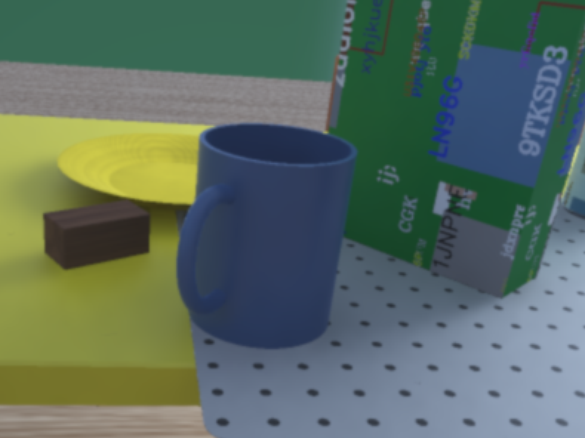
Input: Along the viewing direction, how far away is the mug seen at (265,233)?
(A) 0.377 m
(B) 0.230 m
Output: A
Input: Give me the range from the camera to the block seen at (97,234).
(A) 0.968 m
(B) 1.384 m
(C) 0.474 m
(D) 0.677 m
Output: C
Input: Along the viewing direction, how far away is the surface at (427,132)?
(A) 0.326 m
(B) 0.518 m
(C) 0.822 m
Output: B
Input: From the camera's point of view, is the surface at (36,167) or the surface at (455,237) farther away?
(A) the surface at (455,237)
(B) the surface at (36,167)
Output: B
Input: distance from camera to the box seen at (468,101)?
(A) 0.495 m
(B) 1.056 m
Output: A
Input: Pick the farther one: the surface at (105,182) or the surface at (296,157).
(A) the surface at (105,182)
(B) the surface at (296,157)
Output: A
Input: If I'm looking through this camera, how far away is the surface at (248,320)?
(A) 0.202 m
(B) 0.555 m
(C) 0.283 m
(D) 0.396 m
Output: D
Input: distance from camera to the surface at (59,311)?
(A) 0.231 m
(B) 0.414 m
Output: B
